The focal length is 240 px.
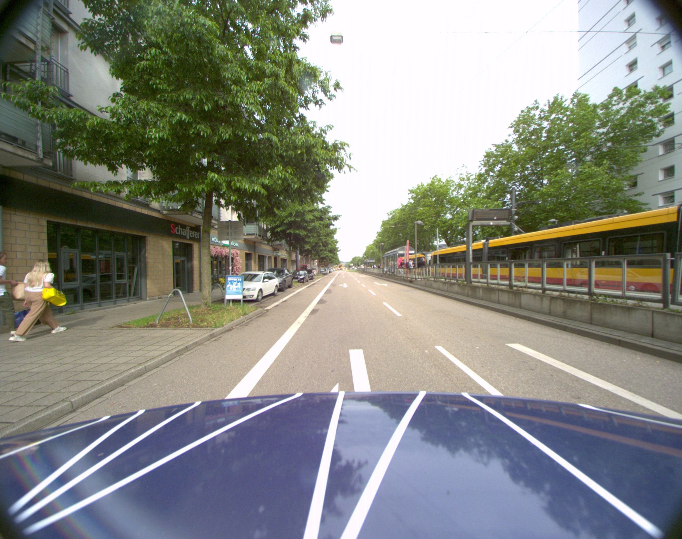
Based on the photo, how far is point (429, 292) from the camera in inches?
525

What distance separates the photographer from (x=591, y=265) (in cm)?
513

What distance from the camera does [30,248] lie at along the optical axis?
6894 millimetres

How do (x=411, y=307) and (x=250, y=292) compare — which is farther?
(x=250, y=292)

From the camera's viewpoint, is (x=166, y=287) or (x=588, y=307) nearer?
(x=588, y=307)

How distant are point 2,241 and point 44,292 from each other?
9.92 ft

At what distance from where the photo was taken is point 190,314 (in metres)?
7.88

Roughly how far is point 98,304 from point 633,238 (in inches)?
890

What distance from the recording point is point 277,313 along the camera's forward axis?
9.35 meters

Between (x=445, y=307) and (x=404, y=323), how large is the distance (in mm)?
3352

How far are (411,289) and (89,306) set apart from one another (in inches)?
621

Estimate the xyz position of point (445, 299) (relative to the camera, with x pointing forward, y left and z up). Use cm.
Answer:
(1116, -481, -129)

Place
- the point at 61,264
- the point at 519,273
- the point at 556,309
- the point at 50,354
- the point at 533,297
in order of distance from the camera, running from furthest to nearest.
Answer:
the point at 519,273
the point at 61,264
the point at 533,297
the point at 556,309
the point at 50,354

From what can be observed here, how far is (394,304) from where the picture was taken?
10.6 meters

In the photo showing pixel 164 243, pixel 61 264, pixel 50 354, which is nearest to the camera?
pixel 50 354

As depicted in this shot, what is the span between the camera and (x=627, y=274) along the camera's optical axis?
450 cm

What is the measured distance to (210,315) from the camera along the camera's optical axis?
7678 millimetres

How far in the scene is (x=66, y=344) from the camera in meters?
5.24

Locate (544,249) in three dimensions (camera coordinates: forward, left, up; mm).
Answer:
(14121, -11917, 1312)

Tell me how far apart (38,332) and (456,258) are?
2629 centimetres

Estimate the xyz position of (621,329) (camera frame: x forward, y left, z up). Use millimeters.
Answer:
(4482, -5232, -1070)

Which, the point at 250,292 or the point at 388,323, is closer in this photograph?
the point at 388,323

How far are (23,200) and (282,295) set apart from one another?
10.7m
